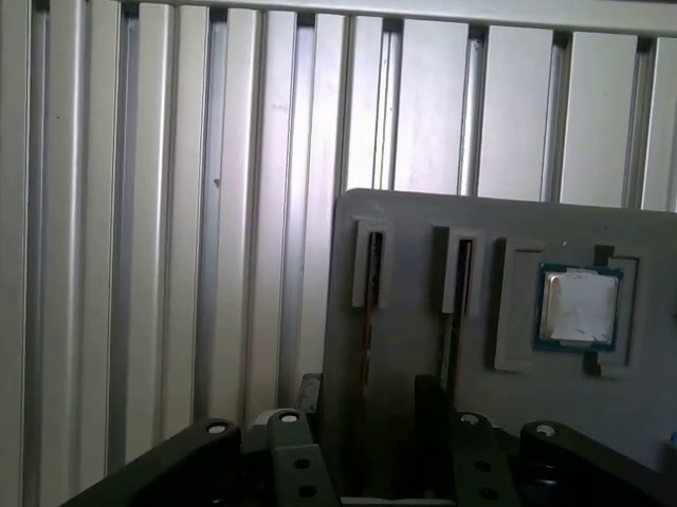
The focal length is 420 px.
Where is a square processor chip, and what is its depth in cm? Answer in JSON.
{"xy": [577, 298], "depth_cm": 17.6}
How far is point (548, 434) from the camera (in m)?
0.104
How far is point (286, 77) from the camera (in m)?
0.188
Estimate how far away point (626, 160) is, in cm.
19.1
